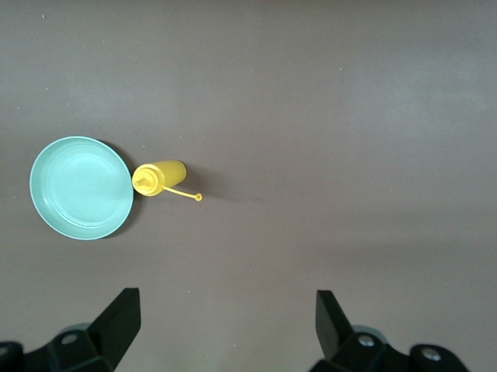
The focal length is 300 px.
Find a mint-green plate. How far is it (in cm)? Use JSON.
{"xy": [80, 180], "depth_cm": 58.0}
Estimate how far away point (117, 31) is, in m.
0.541
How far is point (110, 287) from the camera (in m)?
0.618
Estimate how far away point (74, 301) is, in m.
0.626
